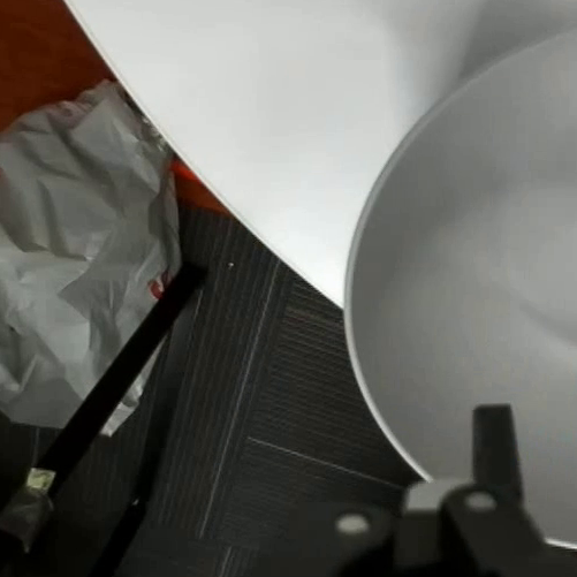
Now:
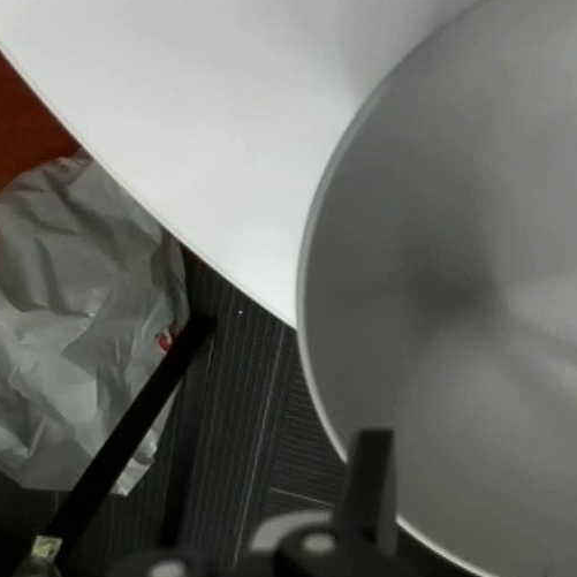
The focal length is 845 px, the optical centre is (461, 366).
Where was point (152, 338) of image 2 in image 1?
[145, 284]
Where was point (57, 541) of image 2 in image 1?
[50, 474]
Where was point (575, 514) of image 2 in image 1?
[556, 469]
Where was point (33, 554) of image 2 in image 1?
[28, 485]
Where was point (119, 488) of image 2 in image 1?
[106, 429]
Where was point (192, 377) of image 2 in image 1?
[180, 325]
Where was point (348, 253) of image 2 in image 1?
[388, 238]
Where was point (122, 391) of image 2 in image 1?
[113, 334]
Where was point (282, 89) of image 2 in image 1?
[332, 87]
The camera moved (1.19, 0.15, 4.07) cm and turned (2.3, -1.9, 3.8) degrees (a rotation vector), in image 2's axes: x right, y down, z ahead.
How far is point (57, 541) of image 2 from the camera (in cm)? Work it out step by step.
In image 1: (50, 474)
Lens distortion: small
With the camera's turn undone = (50, 474) rotated by (-2.3, 1.9, -3.8) degrees = (91, 533)
Disparity in x = 91 - 57 = 34 px
Pixels from centre = 91 - 461 = -370 px
Depth = (focal length × move right - pixels from centre × move ahead) / disparity = (845 × 1.19 - (-370) × 4.07) / 34 = (1005.55 - (-1505.9)) / 34 = 2511.45 / 34 = 73.9 cm
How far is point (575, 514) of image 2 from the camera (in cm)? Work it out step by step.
In image 1: (556, 469)
Lens distortion: small
With the camera's turn undone = (556, 469) rotated by (-2.3, 1.9, -3.8) degrees = (593, 497)
Disparity in x = 593 - 575 = 18 px
Pixels from centre = 593 - 461 = 132 px
Depth = (focal length × move right - pixels from centre × move ahead) / disparity = (845 × 1.19 - 132 × 4.07) / 18 = (1005.55 - 537.24) / 18 = 468.31 / 18 = 26.0 cm
